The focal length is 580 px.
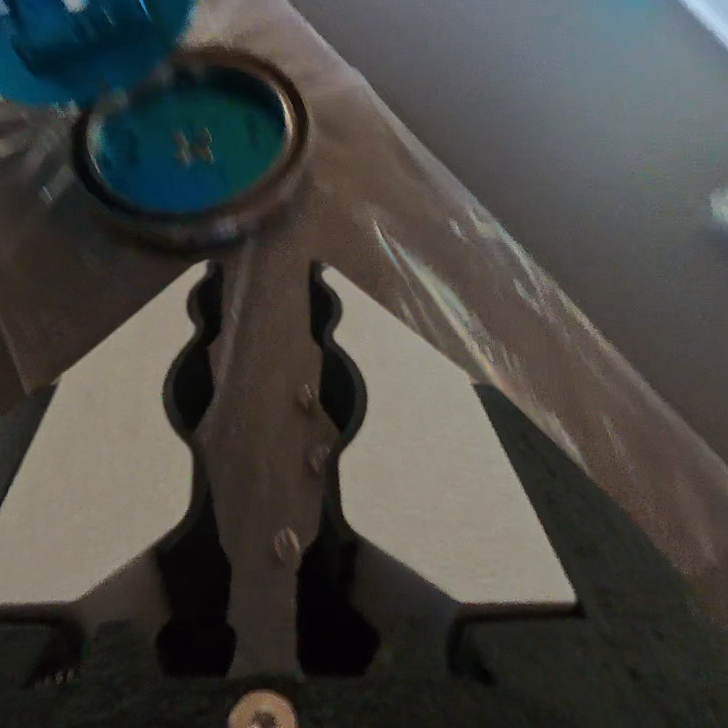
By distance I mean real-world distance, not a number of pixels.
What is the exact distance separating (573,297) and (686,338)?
0.119ft

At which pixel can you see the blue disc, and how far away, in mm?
(77, 7), 158 mm

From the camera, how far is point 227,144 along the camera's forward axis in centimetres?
22.1

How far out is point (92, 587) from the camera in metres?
0.062

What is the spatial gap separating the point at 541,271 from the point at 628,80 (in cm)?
10.6

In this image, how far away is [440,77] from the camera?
0.250 m

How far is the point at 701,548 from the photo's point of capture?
183 millimetres

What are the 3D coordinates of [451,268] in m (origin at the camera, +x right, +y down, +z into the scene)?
(0.029, -0.036, 0.213)

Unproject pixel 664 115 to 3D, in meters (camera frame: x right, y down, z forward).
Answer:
(0.117, -0.102, 0.249)

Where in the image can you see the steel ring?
(188, 148)

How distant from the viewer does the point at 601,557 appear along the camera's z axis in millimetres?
75

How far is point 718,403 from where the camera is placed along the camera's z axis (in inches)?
7.92

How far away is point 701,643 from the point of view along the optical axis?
0.068 m

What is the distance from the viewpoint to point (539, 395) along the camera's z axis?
7.74 inches
